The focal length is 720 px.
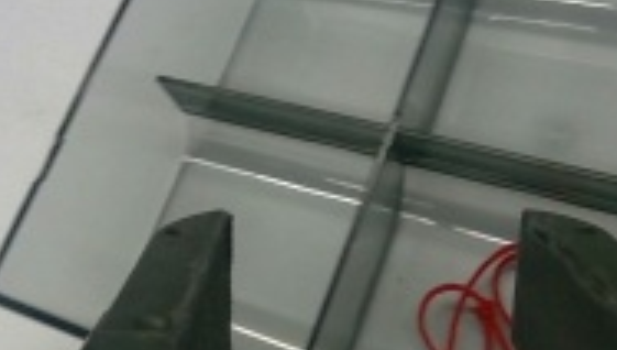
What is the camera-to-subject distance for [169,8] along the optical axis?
6.62 inches

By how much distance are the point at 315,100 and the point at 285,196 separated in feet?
0.088

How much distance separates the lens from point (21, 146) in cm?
20.8

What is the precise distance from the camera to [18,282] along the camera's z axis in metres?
0.142

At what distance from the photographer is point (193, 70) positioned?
182 mm

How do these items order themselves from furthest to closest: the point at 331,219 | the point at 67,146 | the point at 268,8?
the point at 268,8 > the point at 331,219 > the point at 67,146

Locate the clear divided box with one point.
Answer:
[110,166]

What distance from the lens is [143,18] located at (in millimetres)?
160

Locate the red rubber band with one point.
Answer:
[480, 341]

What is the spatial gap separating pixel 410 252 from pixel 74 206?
2.91 inches

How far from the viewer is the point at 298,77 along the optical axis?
188 mm

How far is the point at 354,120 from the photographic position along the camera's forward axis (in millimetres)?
167

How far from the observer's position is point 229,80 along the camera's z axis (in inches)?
7.63

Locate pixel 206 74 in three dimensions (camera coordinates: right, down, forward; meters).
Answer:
(-0.026, -0.026, 0.187)

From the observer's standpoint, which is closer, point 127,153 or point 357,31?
point 127,153

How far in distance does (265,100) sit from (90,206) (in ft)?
0.157

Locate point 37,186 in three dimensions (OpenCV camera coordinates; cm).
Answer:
(-5.4, 0.2, 14.2)

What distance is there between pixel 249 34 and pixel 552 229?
12.2 cm

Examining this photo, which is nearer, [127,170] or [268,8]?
[127,170]
